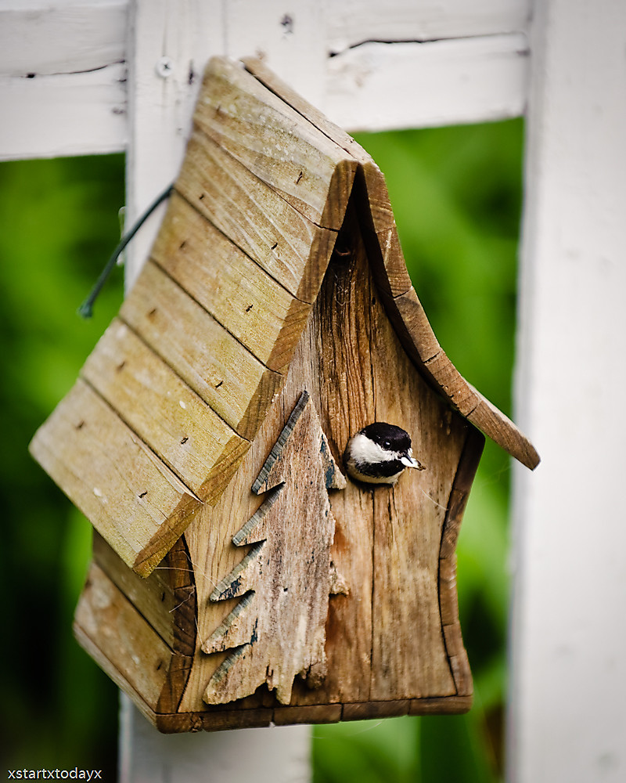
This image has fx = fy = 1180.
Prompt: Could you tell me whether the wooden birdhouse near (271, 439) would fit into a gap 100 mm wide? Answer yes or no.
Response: No.

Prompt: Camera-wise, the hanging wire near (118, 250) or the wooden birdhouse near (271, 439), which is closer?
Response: The wooden birdhouse.

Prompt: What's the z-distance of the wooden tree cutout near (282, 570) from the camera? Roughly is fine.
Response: 448 mm.

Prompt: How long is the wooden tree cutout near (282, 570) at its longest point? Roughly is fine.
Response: 116 mm.

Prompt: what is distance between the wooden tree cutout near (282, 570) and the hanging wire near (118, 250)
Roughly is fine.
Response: 166 mm.

